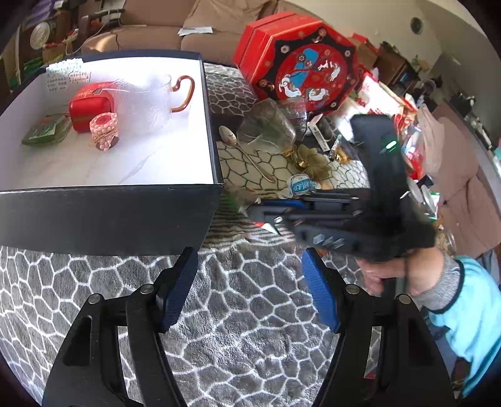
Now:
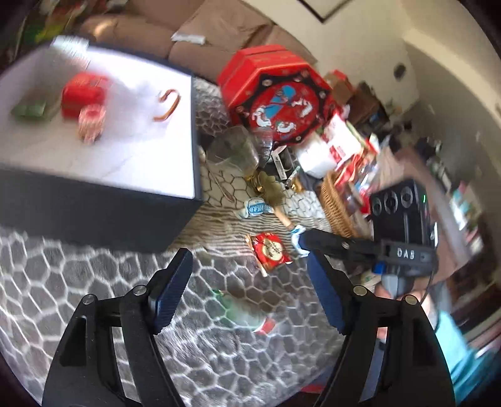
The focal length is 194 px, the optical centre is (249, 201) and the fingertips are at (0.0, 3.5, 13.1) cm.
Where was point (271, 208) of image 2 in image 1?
[317, 184]
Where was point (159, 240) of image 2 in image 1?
[187, 237]
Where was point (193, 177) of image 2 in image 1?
[210, 161]
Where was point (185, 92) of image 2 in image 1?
[196, 75]
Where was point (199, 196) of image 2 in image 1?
[219, 180]
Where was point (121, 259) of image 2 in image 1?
[151, 263]
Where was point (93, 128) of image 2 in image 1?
[106, 134]
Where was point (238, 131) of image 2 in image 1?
[266, 105]
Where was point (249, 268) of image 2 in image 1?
[299, 255]
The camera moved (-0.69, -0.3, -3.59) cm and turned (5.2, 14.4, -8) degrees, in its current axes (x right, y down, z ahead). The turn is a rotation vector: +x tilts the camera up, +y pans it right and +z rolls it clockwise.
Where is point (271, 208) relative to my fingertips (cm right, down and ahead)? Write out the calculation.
In image 1: (317, 184)
Lens distortion: small
Without the rotation = (317, 184) rotated by (-5.2, -14.4, 8) degrees = (266, 208)
Shift in x = 266 − 271 = -5 px, too small to triangulate
Depth by eye ≈ 36.3 cm
Right of the camera = (x − centre x) × depth / focal length = (271 − 249) × 36.3 / 194 = 4.1 cm
Down from the camera = (y − centre y) × depth / focal length = (208 − 201) × 36.3 / 194 = 1.3 cm
Offset = (right, down, depth) − fingertips = (4.1, 1.3, 36.3) − (0.0, 3.5, 13.1) = (4.1, -2.2, 23.2) cm
Between the fingers? no
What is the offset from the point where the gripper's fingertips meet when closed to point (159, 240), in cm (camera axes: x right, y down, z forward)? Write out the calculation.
In image 1: (187, 237)
Lens distortion: too large to triangulate
Depth by eye ≈ 17.2 cm
Right of the camera ≈ -8.8 cm
Down from the camera ≈ 3.9 cm
Offset = (right, down, depth) − fingertips = (-8.8, 3.9, 17.2) − (0.0, 3.5, 13.1) = (-8.8, 0.4, 4.1) cm
Between the fingers? no
